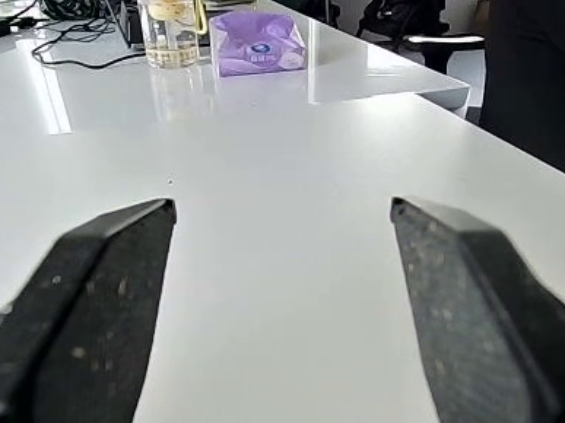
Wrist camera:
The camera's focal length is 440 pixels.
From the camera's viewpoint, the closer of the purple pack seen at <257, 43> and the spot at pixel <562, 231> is the spot at pixel <562, 231>.
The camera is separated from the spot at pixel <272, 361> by 20 centimeters.
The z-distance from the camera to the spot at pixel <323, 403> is 18 centimeters.
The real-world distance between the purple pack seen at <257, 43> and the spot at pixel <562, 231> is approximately 43 centimeters.
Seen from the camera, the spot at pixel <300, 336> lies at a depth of 21 centimeters.
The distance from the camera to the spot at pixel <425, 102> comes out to 47 centimeters.
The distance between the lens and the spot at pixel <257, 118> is 45 centimeters.
